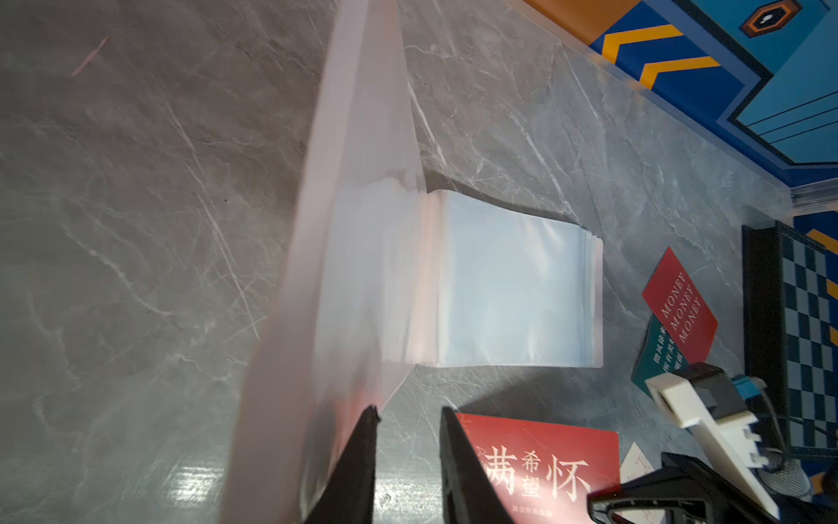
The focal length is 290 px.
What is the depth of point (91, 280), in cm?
19.3
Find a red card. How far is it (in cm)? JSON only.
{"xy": [676, 302], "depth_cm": 40.0}
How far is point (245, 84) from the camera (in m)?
0.238
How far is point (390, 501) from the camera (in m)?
0.245
